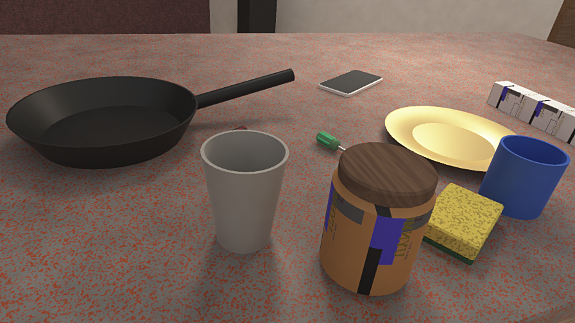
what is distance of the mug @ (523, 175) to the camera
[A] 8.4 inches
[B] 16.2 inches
[B] 16.2 inches
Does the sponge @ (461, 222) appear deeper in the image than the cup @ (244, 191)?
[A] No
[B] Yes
[B] Yes
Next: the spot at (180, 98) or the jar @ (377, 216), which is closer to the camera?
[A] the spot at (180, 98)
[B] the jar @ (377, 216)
[B] the jar @ (377, 216)
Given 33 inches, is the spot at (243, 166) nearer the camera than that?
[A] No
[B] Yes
[B] Yes
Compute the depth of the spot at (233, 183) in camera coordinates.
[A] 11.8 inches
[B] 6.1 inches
[A] 11.8 inches
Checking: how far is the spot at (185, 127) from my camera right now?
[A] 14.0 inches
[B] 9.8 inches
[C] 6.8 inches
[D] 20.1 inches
[D] 20.1 inches
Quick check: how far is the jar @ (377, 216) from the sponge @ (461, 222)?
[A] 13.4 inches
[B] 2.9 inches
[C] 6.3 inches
[C] 6.3 inches
